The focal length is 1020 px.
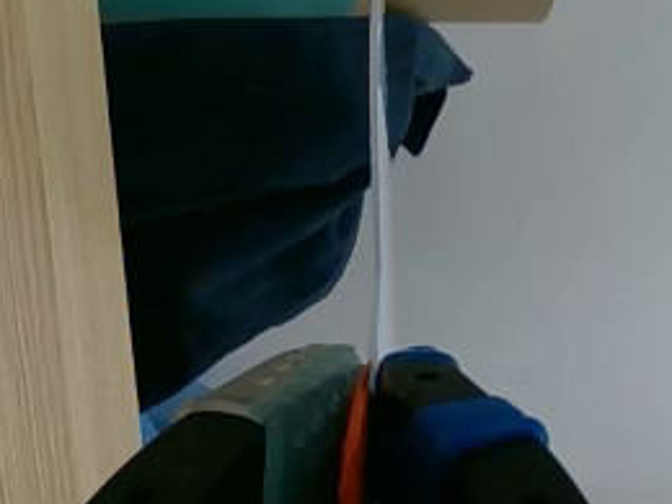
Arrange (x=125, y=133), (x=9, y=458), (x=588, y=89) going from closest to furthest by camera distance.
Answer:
(x=9, y=458) < (x=125, y=133) < (x=588, y=89)

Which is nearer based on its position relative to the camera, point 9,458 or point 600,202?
point 9,458

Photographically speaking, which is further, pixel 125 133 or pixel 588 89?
pixel 588 89

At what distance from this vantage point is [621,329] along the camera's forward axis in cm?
170.8

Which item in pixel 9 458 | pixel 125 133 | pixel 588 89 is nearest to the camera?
pixel 9 458

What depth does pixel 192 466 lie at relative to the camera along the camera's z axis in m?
0.092

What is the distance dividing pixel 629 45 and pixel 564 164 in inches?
9.04

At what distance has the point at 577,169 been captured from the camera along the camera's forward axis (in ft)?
4.457

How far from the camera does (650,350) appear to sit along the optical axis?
5.771 feet

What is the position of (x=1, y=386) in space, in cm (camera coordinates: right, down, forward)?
(-11.9, 4.9, 37.6)

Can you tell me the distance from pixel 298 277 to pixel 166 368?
0.098 metres

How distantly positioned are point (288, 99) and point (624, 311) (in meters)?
1.252

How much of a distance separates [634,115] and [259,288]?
0.784 m

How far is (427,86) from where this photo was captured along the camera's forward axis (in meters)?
0.627

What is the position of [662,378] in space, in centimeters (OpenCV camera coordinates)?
(61.7, 23.7, 184.1)

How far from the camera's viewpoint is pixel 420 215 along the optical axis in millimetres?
1500

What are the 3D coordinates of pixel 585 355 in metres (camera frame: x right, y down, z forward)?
(0.454, 0.187, 1.796)

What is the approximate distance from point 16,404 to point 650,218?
3.929 feet

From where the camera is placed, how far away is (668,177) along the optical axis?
1349 millimetres

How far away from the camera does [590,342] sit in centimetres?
175.7

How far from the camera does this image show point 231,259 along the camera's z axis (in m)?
0.592

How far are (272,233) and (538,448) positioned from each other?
487 millimetres

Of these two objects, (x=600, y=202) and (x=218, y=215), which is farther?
(x=600, y=202)
